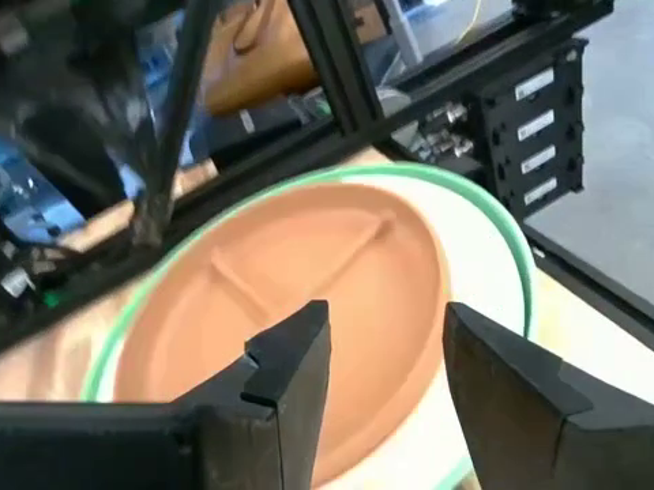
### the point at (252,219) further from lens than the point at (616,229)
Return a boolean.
False

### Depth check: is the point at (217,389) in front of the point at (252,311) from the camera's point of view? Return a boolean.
True

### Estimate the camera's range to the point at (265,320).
10.4 in.

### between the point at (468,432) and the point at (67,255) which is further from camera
The point at (67,255).

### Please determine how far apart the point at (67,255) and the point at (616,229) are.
45.7 in.

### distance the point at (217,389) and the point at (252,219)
9.8 in.

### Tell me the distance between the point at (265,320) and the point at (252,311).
0.5 in.

